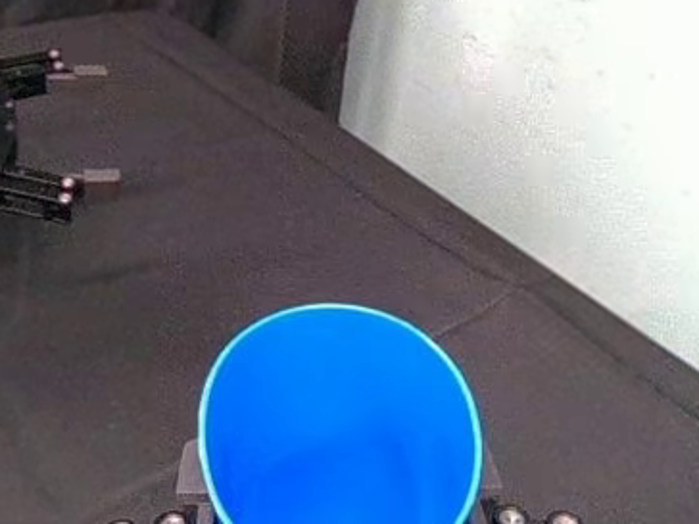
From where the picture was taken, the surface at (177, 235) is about 51.5cm away.
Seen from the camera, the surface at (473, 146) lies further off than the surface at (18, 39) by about 17.1cm.
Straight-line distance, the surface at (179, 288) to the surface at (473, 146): 54.8cm.
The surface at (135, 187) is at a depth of 55.6cm.
